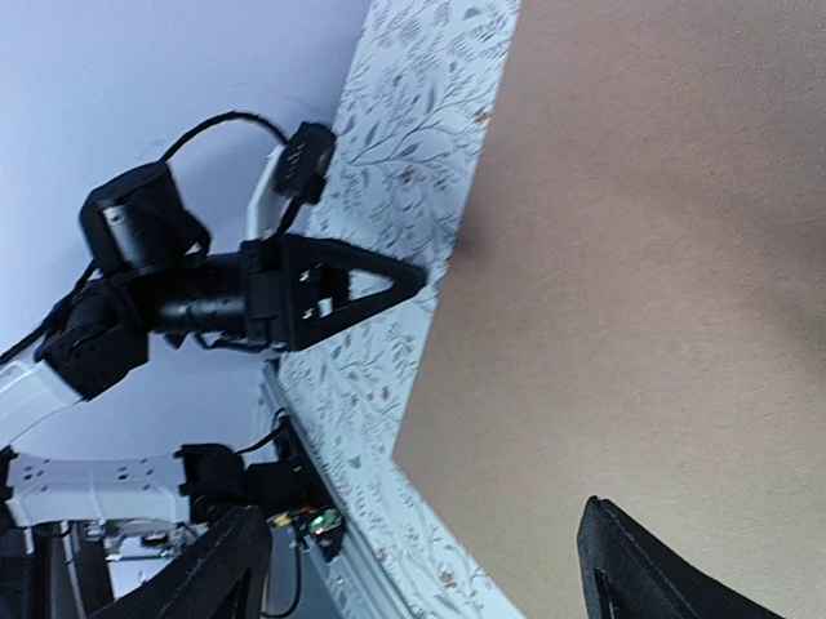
- fingertips to the brown backing board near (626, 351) (centimetres): 13.8
